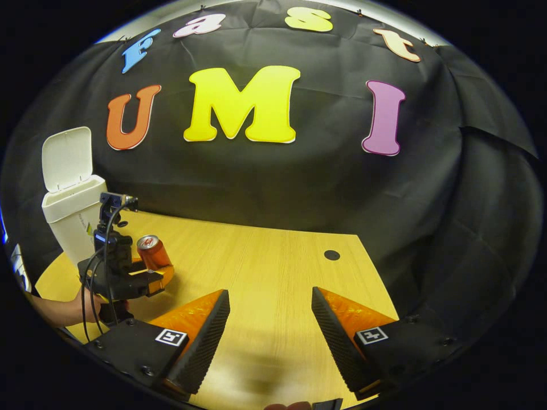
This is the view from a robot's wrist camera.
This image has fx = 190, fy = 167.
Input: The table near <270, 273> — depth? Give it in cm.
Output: roughly 48.6 cm
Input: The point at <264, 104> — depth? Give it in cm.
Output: roughly 46.2 cm
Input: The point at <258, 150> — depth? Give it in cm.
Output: roughly 53.2 cm
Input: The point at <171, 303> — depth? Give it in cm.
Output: roughly 33.0 cm
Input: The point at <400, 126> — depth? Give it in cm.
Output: roughly 43.4 cm
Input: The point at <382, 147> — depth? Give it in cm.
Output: roughly 47.9 cm
